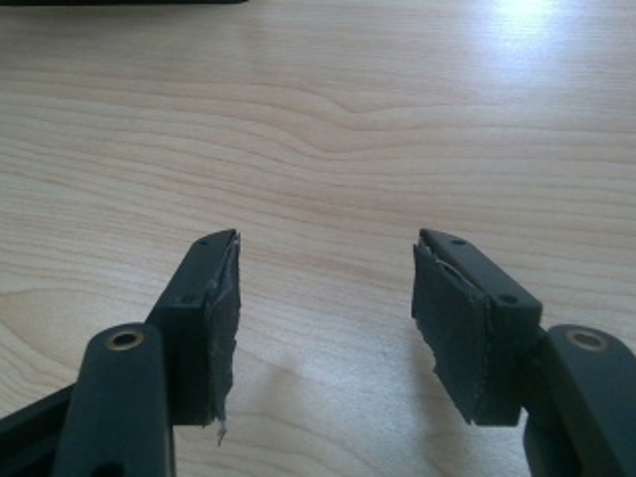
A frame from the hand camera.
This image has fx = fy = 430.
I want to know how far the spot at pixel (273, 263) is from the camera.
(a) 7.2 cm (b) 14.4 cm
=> b
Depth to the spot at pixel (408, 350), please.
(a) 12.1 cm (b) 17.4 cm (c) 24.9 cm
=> a
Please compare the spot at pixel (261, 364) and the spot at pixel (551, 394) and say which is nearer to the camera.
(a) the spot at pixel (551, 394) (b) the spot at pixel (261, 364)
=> a
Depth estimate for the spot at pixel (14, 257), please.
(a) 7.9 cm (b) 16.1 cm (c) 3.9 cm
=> b
